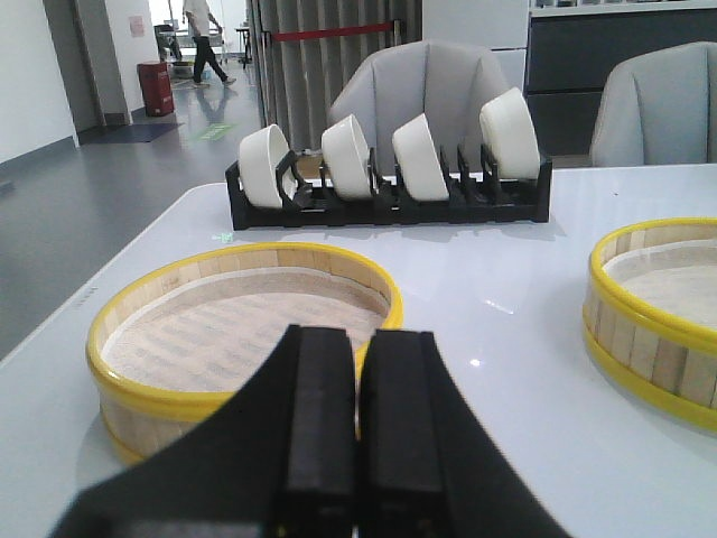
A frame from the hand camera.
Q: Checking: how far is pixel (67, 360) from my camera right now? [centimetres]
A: Close to 46.3 cm.
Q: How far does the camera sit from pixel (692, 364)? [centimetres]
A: About 34.3 cm.
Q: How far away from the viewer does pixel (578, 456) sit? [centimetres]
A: The camera is 33.7 cm from pixel (578, 456).
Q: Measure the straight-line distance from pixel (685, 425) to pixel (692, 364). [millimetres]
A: They're about 43 mm apart.
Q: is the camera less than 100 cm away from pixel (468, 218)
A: yes
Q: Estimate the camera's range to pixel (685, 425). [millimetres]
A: That's 355 mm.
